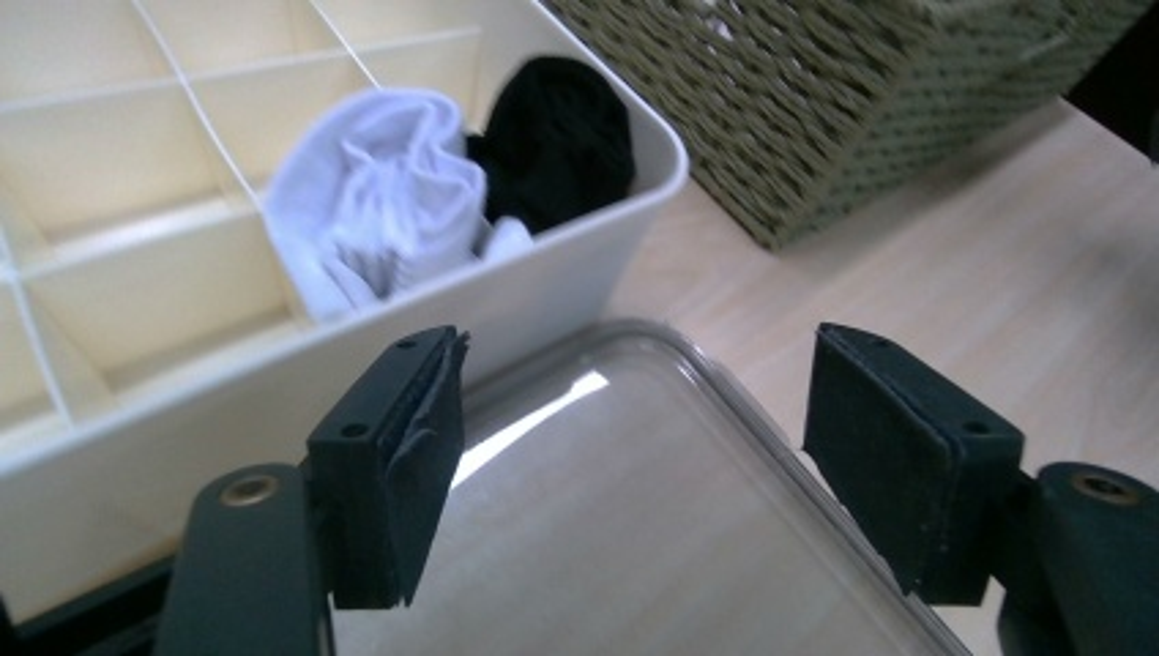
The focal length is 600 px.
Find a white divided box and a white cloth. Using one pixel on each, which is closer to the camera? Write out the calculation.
White divided box: pixel (187, 362), depth ≈ 19.0 cm
White cloth: pixel (373, 206), depth ≈ 16.1 cm
Depths: 16.1 < 19.0
Closer to the camera: white cloth
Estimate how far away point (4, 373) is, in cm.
15.9
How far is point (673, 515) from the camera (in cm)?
20.0
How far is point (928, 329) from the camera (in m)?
0.28
